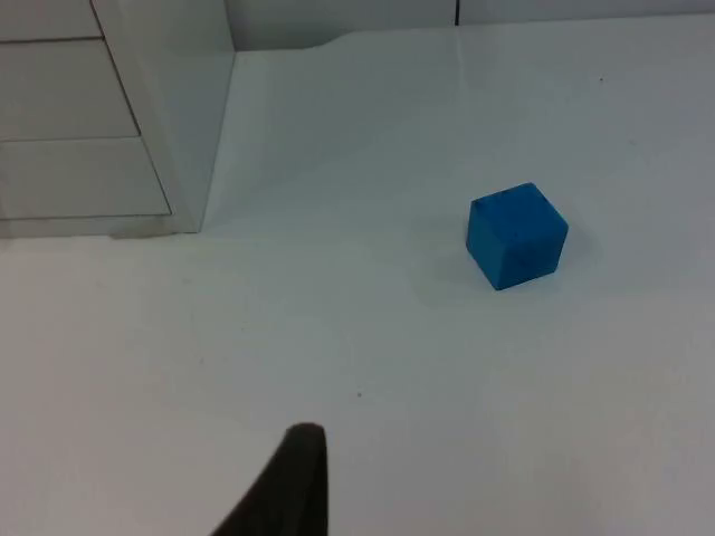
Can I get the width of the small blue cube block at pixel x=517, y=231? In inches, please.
about 2.9 inches

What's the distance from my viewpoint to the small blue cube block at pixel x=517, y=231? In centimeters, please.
about 46.4 centimeters

